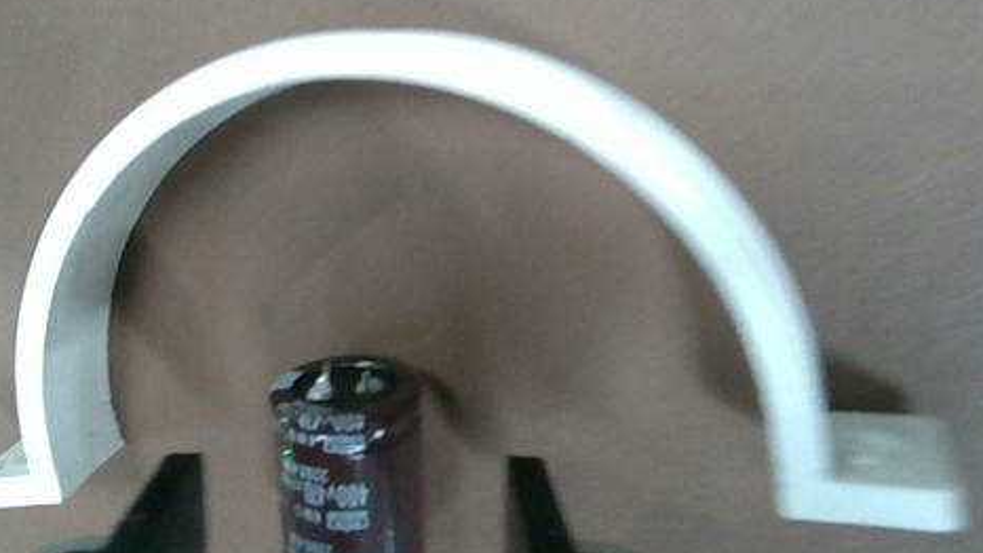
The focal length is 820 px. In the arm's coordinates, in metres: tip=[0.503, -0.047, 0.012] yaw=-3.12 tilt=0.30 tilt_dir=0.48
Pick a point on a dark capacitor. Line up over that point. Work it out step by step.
Dark capacitor: pixel (344, 535)
Going straight down, the gripper lands at: (352, 522)
Offset right in the picture ≈ 0.004 m
Offset up in the picture ≈ 0.007 m
Picture right, in the arm's axes = (cos(yaw), sin(yaw)) = (cos(-3.12), sin(-3.12)) = (-1.000, -0.022)
Picture up, in the arm's axes = (-sin(yaw), cos(yaw)) = (0.022, -1.000)
Move = offset right * picture right + offset up * picture up = 0.004 * (-1.000, -0.022) + 0.007 * (0.022, -1.000) = (-0.004, -0.007) m
Target = tip + move = (0.503, -0.047) + (-0.004, -0.007) = (0.499, -0.054) m
Distance to move = sqrt((-0.004)^2 + (-0.007)^2) = 0.008 m
Lined up already (within 0.02 m)? 0.008 < 0.02, so yes
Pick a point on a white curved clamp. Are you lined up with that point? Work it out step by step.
White curved clamp: pixel (418, 74)
Going straight down, the gripper lands at: (352, 522)
Offset right in the picture ≈ 0.017 m
Offset up in the picture ≈ 0.090 m
Picture right, in the arm's axes = (cos(yaw), sin(yaw)) = (cos(-3.12), sin(-3.12)) = (-1.000, -0.022)
Picture up, in the arm's axes = (-sin(yaw), cos(yaw)) = (0.022, -1.000)
Move = offset right * picture right + offset up * picture up = 0.017 * (-1.000, -0.022) + 0.090 * (0.022, -1.000) = (-0.015, -0.090) m
Target = tip + move = (0.503, -0.047) + (-0.015, -0.090) = (0.488, -0.137) m
Distance to move = sqrt((-0.015)^2 + (-0.090)^2) = 0.091 m
Lined up (within 0.02 m)? 0.091 >= 0.02, so no
